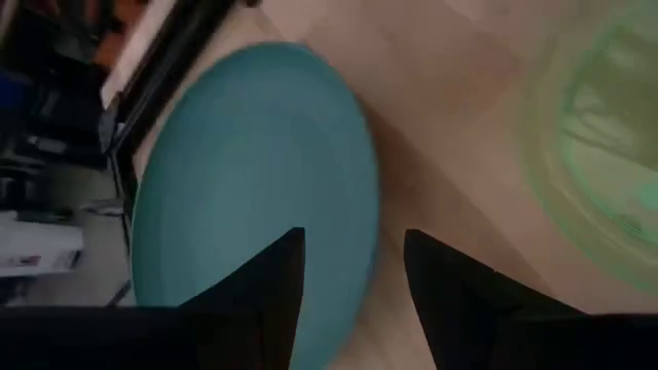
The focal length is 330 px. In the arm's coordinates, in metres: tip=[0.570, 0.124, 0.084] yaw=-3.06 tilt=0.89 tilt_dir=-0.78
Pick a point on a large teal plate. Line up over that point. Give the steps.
Large teal plate: pixel (261, 169)
Spot straight below the gripper: (448, 259)
Gap right in the image ≈ -0.136 m
Gap up in the image ≈ 0.075 m
Image right, in the arm's axes = (cos(yaw), sin(yaw)) = (cos(-3.06), sin(-3.06)) = (-0.997, -0.082)
Image up, in the arm's axes = (-sin(yaw), cos(yaw)) = (0.082, -0.997)
Move = gap right × image right + gap up × image up = -0.136 × (-0.997, -0.082) + 0.075 × (0.082, -0.997) = (0.142, -0.064) m
Goal = tip + move = (0.570, 0.124) + (0.142, -0.064) = (0.712, 0.060) m
Length of the move = √(0.142² + (-0.064)²) = 0.156 m
Already lined up (within 0.02 m)? 0.156 ≥ 0.02, so no
